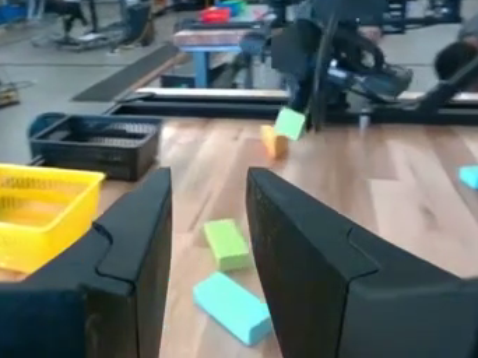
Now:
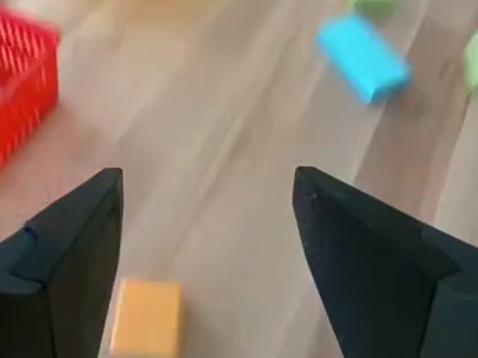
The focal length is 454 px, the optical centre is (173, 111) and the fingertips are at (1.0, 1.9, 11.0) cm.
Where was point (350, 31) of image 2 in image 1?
[219, 286]
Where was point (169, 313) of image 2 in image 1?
out of view
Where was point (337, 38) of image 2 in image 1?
[210, 293]
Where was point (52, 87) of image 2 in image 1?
out of view
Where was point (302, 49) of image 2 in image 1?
[184, 307]
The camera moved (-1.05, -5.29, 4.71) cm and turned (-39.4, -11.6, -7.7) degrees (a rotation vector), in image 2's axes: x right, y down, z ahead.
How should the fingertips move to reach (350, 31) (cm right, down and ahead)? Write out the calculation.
In image 1: (219, 286)
Lens distortion: small
Corrected for the turn = (219, 286) rotated by (39.4, 11.6, 7.7) degrees = (314, -27)
Disparity in y = -27 - 31 = -58 px
Pixels from centre = -27 - 111 = -138 px
Depth = (focal length · move down - pixels from centre · move ahead) / disparity = (454 · (-5.29) - (-138) · 4.71) / (-58) = (-2401.66 - (-649.98)) / (-58) = -1751.68 / (-58) = 30.2 cm
Right of the camera = (x - centre x) · depth / focal length = (350 - 173) · 30.2 / 454 = 11.8 cm
Down from the camera = (y - centre y) · depth / focal length = (31 - 111) · 30.2 / 454 = -5.3 cm
From the fingertips = (right, down, depth) - fingertips = (11.8, -5.3, 30.2) - (1.0, 1.9, 11.0) = (10.8, -7.2, 19.2) cm
If I closed now, would that point be between the fingertips? no
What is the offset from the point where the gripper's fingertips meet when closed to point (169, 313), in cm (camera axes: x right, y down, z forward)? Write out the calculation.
In image 1: out of view, so can't triangulate
Estimated depth ≈ 20.0 cm
Right of the camera = (x - centre x) · depth / focal length = (169 - 173) · 20.0 / 454 = -0.2 cm
Down from the camera = (y - centre y) · depth / focal length = (313 - 111) · 20.0 / 454 = 8.9 cm
From the fingertips = (right, down, depth) - fingertips = (-0.2, 8.9, 20.0) - (1.0, 1.9, 11.0) = (-1.2, 7.0, 9.0) cm
If I closed now, would that point be between the fingertips? no
